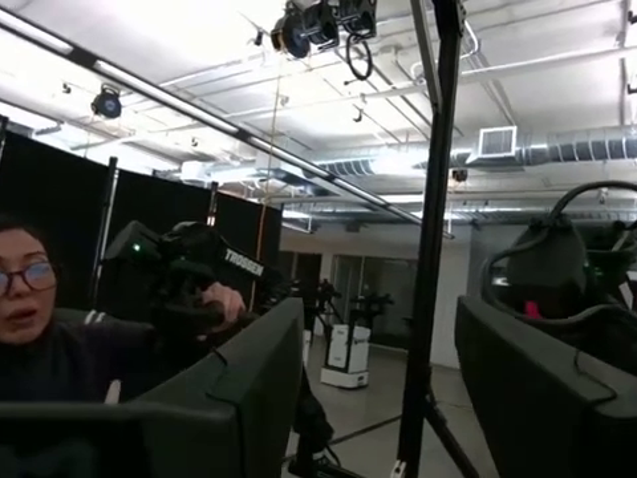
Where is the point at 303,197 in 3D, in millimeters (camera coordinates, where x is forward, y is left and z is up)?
(5543, 190, 535)

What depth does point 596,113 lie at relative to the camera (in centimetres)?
359.3

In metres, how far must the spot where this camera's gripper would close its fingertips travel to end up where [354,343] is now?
4.92

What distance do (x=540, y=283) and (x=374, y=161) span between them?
166.27 inches

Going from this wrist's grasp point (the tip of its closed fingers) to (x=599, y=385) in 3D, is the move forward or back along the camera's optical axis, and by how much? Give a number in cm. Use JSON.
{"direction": "back", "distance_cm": 4.8}

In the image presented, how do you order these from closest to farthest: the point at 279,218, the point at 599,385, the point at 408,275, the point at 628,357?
1. the point at 599,385
2. the point at 628,357
3. the point at 279,218
4. the point at 408,275

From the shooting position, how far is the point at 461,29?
0.91m

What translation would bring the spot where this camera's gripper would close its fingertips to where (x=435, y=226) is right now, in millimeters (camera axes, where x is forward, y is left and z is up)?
(749, -222, 44)

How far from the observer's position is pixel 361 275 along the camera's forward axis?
210.32 inches

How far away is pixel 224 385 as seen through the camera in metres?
0.06

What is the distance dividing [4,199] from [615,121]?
4.40m

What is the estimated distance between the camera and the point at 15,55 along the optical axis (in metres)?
3.47

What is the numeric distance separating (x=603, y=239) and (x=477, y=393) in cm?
40.2

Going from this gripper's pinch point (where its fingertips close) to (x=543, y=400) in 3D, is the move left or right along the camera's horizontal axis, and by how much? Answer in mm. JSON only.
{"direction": "right", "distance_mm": 21}

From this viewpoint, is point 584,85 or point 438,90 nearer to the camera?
point 438,90

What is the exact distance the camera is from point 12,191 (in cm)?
181.0

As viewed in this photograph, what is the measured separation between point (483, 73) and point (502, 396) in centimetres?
362.0

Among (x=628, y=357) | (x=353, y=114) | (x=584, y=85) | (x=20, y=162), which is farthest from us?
(x=353, y=114)

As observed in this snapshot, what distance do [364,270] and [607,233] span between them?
499.5 centimetres

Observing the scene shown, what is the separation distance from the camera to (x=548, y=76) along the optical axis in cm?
321.6

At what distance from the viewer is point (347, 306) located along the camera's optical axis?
16.840 ft

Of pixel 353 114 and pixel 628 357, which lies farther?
pixel 353 114

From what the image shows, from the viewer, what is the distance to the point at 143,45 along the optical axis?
3278mm

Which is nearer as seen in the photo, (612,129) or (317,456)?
(317,456)

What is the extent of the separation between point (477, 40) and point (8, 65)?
3714 mm

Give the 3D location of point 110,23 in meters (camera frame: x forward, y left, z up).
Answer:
(3.065, 1.456, 1.514)

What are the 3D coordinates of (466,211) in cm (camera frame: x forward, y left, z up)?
(545.6, -190.3, 35.0)
